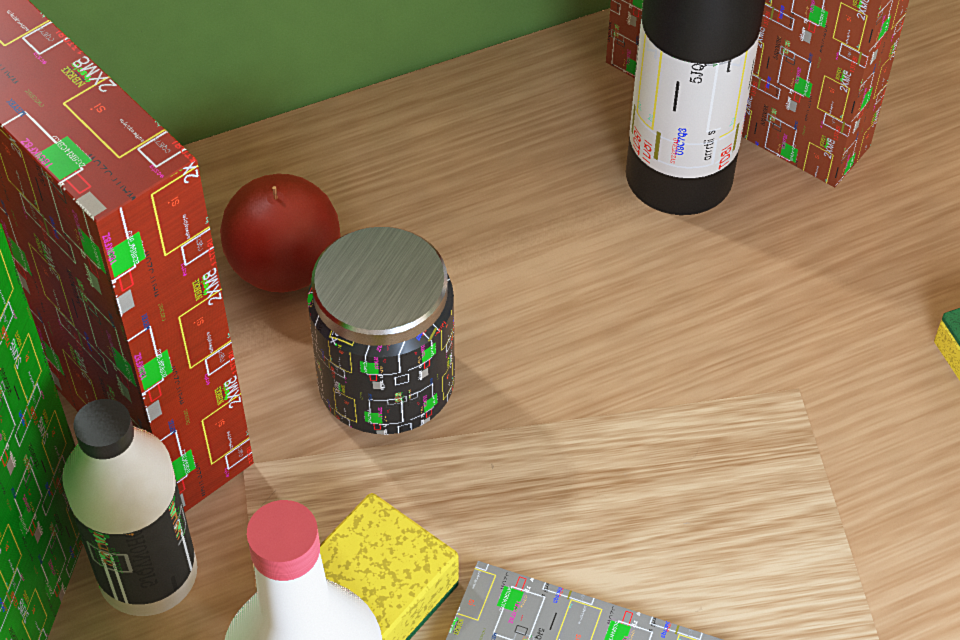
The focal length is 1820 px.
Query: Find the depth of the jar at pixel x=382, y=330. (in centimetres)
Result: 106.8
Query: Find the depth of pixel x=35, y=152. (in centimetres)
Result: 90.9
Query: Find the depth of the bottle at pixel x=128, y=511. (in centimetres)
Result: 98.8
Query: Find the depth of pixel x=750, y=220. (in centimetres)
Result: 126.1
